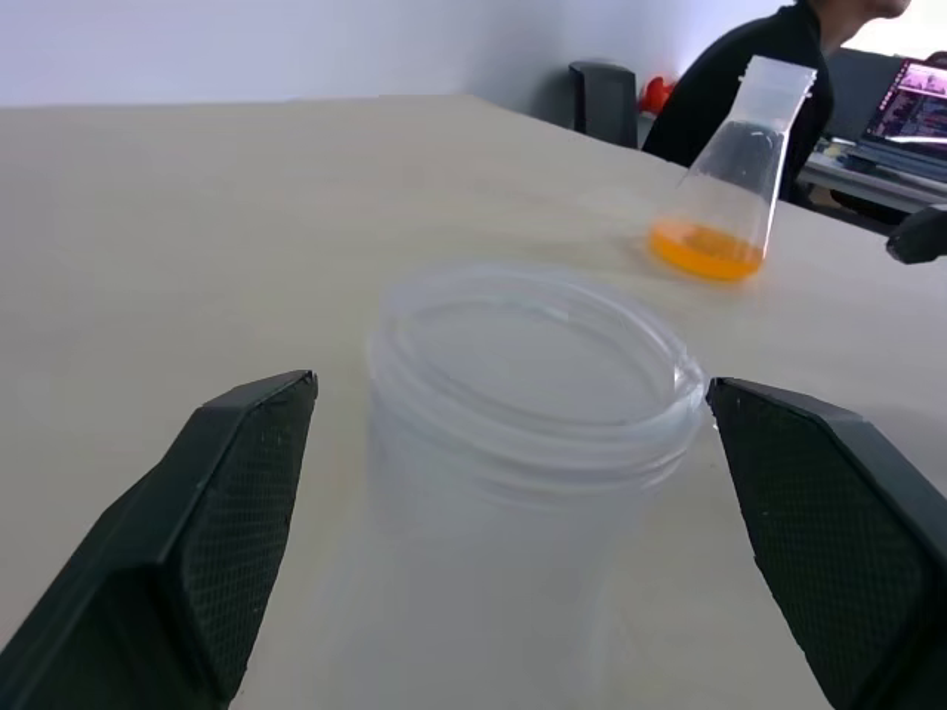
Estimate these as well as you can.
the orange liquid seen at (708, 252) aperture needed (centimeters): 3.6
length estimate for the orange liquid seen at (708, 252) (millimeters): 87
